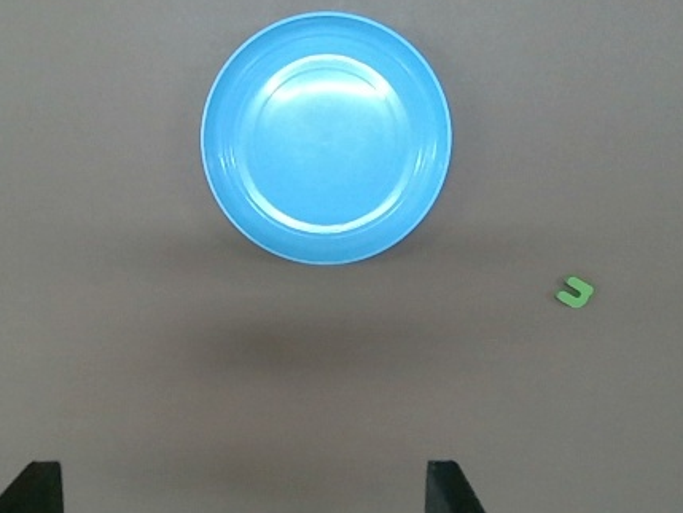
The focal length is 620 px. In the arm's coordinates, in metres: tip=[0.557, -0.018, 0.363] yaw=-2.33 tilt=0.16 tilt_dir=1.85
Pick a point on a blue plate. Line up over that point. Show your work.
Blue plate: pixel (325, 139)
Spot straight below the gripper: (307, 218)
Gap right in the picture ≈ 0.015 m
Gap up in the picture ≈ 0.064 m
Picture right, in the arm's axes = (cos(yaw), sin(yaw)) = (cos(-2.33), sin(-2.33)) = (-0.688, -0.725)
Picture up, in the arm's axes = (-sin(yaw), cos(yaw)) = (0.725, -0.688)
Move = gap right · picture right + gap up · picture up = 0.015 · (-0.688, -0.725) + 0.064 · (0.725, -0.688) = (0.036, -0.055) m
Goal = tip + move = (0.557, -0.018) + (0.036, -0.055) = (0.593, -0.073) m
Distance to move = √(0.036² + (-0.055)²) = 0.066 m
Already lined up (within 0.02 m)? 0.066 ≥ 0.02, so no
